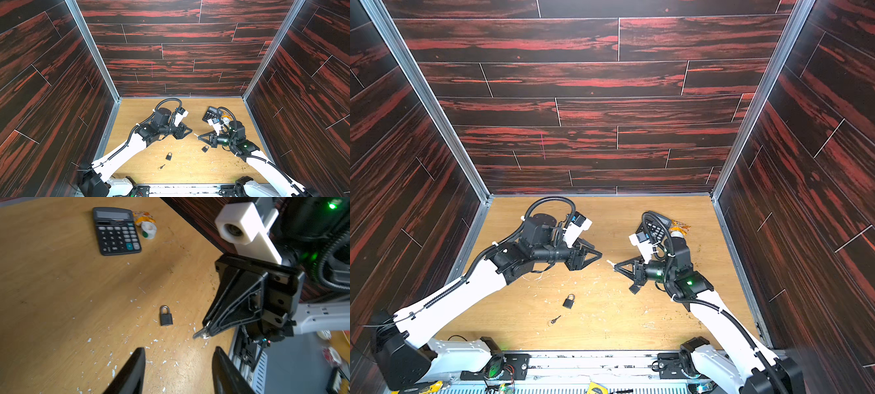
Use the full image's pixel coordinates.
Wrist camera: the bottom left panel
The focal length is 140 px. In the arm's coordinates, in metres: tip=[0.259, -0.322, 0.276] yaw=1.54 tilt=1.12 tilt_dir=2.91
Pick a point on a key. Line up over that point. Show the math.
Key: pixel (199, 334)
Spot straight below the gripper: (129, 374)
Offset right in the picture ≈ 0.048 m
Offset up in the picture ≈ 0.029 m
Picture right, in the arm's axes = (cos(yaw), sin(yaw)) = (cos(1.54), sin(1.54)) = (0.031, 1.000)
Picture up, in the arm's axes = (-sin(yaw), cos(yaw)) = (-1.000, 0.031)
Move = offset right * picture right + offset up * picture up = 0.048 * (0.031, 1.000) + 0.029 * (-1.000, 0.031) = (-0.028, 0.049) m
New position = tip + move = (0.259, -0.322) + (-0.028, 0.049) = (0.231, -0.273) m
Length of the move = sqrt((-0.028)^2 + 0.049^2) = 0.056 m
Lined up already (within 0.02 m)? 0.056 >= 0.02, so no
